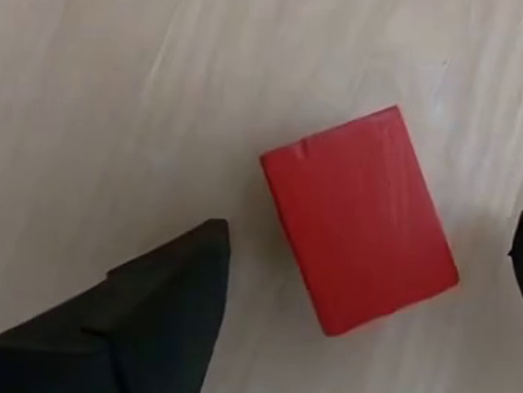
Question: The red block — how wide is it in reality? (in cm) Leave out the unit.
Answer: 2.9

